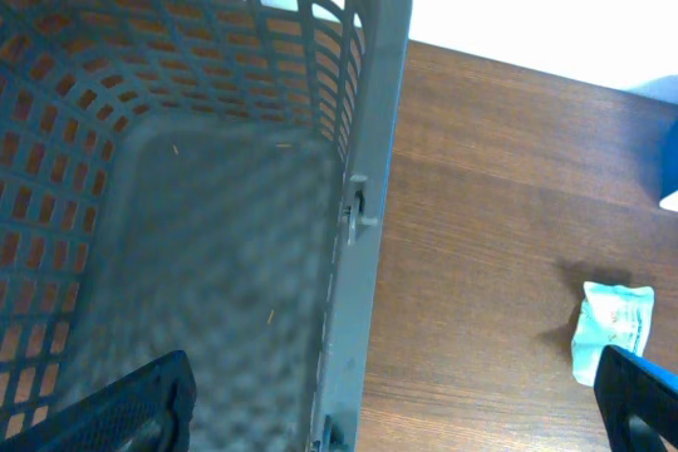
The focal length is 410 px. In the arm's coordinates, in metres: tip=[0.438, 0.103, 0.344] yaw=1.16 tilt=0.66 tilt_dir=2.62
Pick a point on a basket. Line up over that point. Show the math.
Basket: at (197, 112)
Spot straight below the gripper: (368, 322)
Offset right in the picture ≈ -0.188 m
Offset up in the picture ≈ 0.218 m
Picture right, in the arm's axes = (cos(yaw), sin(yaw)) = (cos(1.16), sin(1.16)) = (0.399, 0.917)
Picture up, in the arm's axes = (-sin(yaw), cos(yaw)) = (-0.917, 0.399)
Move = offset right × picture right + offset up × picture up = -0.188 × (0.399, 0.917) + 0.218 × (-0.917, 0.399) = (-0.275, -0.085) m
Target = tip + move = (0.438, 0.103) + (-0.275, -0.085) = (0.163, 0.018) m
Distance to move = √((-0.275)² + (-0.085)²) = 0.288 m
Lined up already (within 0.02 m)? 0.288 ≥ 0.02, so no
